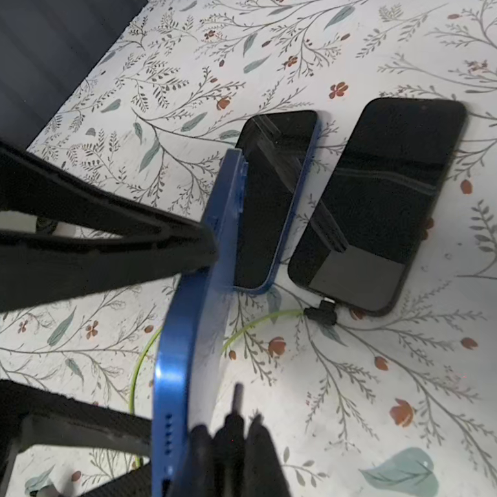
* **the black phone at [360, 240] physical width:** 6.9 centimetres
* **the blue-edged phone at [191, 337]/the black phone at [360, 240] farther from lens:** the black phone
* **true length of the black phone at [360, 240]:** 14.6 centimetres
